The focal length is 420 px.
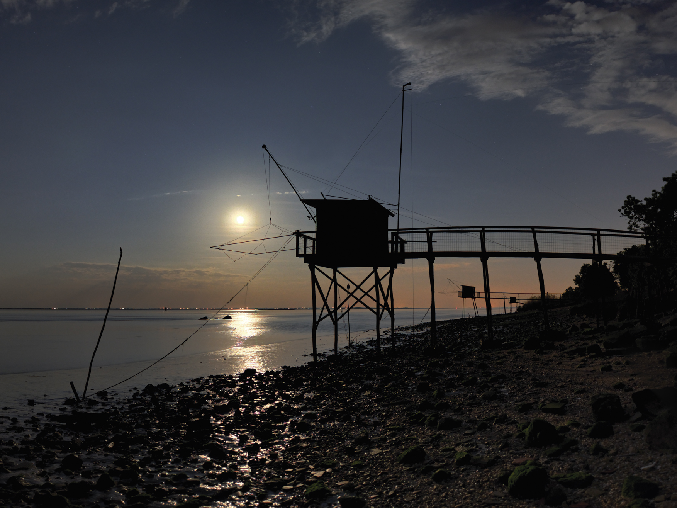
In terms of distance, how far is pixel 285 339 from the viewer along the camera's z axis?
52.5 meters

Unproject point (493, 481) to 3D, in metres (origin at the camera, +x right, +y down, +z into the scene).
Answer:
(2.75, 4.05, 7.48)

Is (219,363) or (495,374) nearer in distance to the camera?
(495,374)

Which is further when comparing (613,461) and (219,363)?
(219,363)

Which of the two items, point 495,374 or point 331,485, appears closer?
point 331,485

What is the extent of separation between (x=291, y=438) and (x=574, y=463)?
7148 millimetres

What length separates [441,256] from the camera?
21615 millimetres

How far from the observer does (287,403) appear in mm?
15713

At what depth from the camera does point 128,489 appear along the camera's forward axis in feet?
28.6

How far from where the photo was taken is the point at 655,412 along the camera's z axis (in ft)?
26.7

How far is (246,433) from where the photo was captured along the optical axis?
1270cm

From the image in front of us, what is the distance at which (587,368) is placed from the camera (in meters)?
12.5

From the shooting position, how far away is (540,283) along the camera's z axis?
71.9 feet

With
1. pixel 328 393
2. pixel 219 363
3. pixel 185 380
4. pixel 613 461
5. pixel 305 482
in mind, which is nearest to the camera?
pixel 613 461

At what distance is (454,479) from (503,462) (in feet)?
3.28

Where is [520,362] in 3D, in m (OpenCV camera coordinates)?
(6.44, 3.84, 14.91)

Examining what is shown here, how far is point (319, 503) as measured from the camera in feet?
25.5

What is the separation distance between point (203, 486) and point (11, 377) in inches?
916

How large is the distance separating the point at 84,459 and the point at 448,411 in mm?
9462

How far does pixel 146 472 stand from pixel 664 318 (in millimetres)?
17358

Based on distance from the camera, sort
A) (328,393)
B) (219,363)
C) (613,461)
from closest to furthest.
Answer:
(613,461), (328,393), (219,363)

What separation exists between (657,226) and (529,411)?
40649 millimetres

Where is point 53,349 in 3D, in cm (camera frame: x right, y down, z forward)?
(-2845, 953, 4199)
